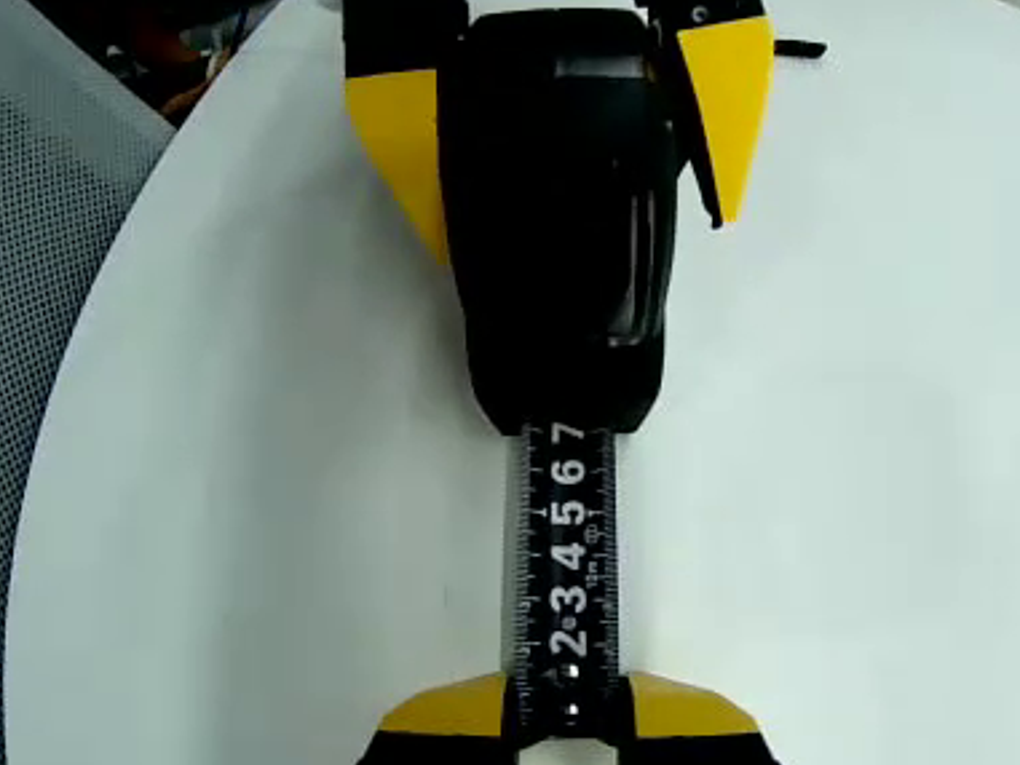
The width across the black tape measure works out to 2.2 cm.
